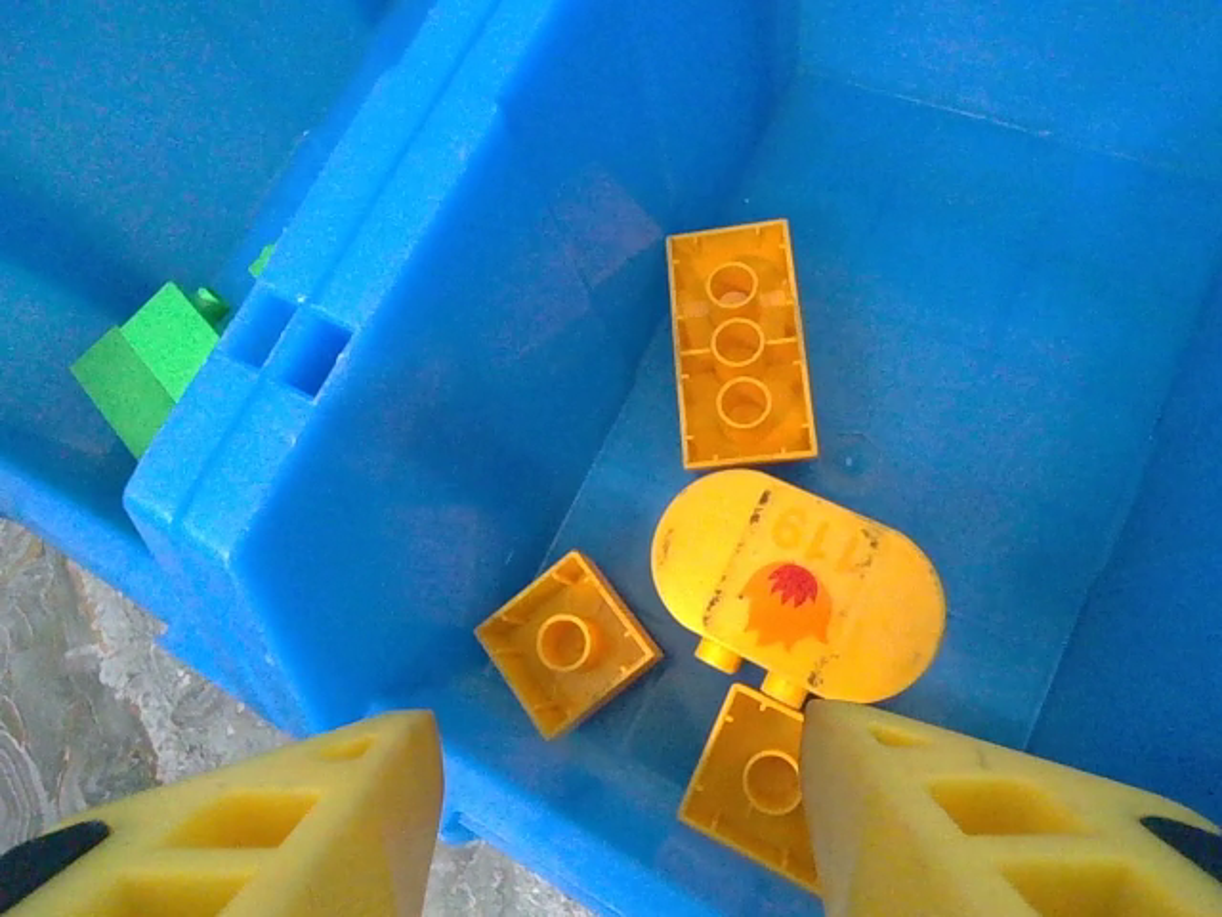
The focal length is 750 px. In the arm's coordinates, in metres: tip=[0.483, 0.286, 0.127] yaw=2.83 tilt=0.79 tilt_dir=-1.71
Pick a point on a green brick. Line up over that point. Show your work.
Green brick: at (151, 358)
Where the gripper would land: (690, 727)
Offset right in the picture ≈ -0.129 m
Offset up in the picture ≈ 0.092 m
Picture right, in the arm's axes = (cos(yaw), sin(yaw)) = (cos(2.83), sin(2.83)) = (-0.952, 0.307)
Picture up, in the arm's axes = (-sin(yaw), cos(yaw)) = (-0.307, -0.952)
Move = offset right × picture right + offset up × picture up = -0.129 × (-0.952, 0.307) + 0.092 × (-0.307, -0.952) = (0.095, -0.127) m
Target = tip + move = (0.483, 0.286) + (0.095, -0.127) = (0.578, 0.159) m
Distance to move = √(0.095² + (-0.127)²) = 0.159 m
Lined up before the move (within 0.02 m)? 0.159 ≥ 0.02, so no
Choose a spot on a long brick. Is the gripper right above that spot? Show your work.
Long brick: at (741, 344)
Where the gripper would land: (690, 727)
Offset right in the picture ≈ 0.021 m
Offset up in the picture ≈ 0.092 m
Picture right, in the arm's axes = (cos(yaw), sin(yaw)) = (cos(2.83), sin(2.83)) = (-0.952, 0.307)
Picture up, in the arm's axes = (-sin(yaw), cos(yaw)) = (-0.307, -0.952)
Move = offset right × picture right + offset up × picture up = 0.021 × (-0.952, 0.307) + 0.092 × (-0.307, -0.952) = (-0.048, -0.081) m
Target = tip + move = (0.483, 0.286) + (-0.048, -0.081) = (0.435, 0.205) m
Distance to move = √((-0.048)² + (-0.081)²) = 0.094 m
Lined up (within 0.02 m)? 0.094 ≥ 0.02, so no
